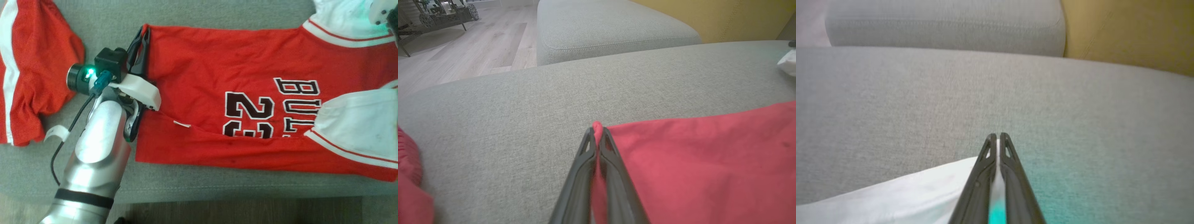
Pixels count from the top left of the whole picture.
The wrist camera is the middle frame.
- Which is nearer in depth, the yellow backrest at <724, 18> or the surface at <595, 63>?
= surface at <595, 63>
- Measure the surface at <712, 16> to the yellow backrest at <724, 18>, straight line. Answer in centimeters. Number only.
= 4.4
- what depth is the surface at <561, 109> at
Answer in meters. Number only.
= 0.162
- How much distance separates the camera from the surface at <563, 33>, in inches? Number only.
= 17.5
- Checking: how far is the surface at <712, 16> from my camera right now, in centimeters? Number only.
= 50.5
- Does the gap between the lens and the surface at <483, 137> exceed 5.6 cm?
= Yes
